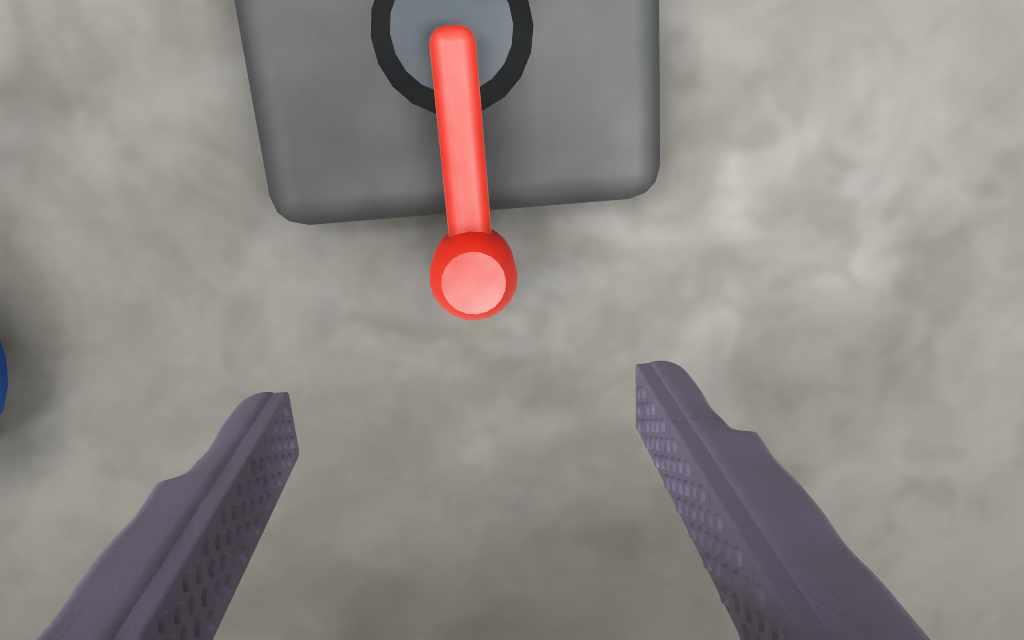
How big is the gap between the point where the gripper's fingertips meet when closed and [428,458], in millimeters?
142

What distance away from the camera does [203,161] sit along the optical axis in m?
0.26

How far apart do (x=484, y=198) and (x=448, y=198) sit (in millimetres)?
11

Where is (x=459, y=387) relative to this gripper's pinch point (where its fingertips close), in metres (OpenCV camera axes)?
(-0.011, 0.007, 0.125)

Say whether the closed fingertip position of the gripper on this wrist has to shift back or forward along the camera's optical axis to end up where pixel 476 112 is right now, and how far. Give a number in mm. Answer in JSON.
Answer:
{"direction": "forward", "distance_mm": 46}

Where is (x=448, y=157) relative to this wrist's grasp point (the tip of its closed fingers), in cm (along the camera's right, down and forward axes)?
(-0.9, -7.2, 4.9)

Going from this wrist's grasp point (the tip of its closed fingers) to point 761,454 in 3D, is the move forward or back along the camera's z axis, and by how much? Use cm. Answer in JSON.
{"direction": "back", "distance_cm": 4.5}

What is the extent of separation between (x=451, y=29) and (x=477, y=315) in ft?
0.28

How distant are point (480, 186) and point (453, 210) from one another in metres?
0.01

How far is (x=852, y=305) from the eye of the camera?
0.29 m

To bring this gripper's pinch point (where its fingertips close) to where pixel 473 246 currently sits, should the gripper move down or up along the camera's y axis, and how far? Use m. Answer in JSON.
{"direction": "up", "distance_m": 0.044}

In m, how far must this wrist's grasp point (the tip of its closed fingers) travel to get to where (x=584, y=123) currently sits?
0.12

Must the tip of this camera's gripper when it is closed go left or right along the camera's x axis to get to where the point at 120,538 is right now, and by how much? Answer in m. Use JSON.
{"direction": "left", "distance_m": 0.050}

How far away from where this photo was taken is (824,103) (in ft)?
0.86

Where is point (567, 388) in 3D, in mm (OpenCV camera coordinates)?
(23, 29, 294)

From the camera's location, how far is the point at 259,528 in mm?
134

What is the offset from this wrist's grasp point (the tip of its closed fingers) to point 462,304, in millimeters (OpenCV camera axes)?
(-5, -26, 51)

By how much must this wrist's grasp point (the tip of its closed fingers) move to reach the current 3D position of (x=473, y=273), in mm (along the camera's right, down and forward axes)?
(-1, -36, 48)

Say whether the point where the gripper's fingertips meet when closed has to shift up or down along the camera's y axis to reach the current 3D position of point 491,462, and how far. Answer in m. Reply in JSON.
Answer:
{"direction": "down", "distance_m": 0.041}

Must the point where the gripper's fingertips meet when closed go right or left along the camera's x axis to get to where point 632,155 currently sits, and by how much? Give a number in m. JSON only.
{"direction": "right", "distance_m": 0.052}
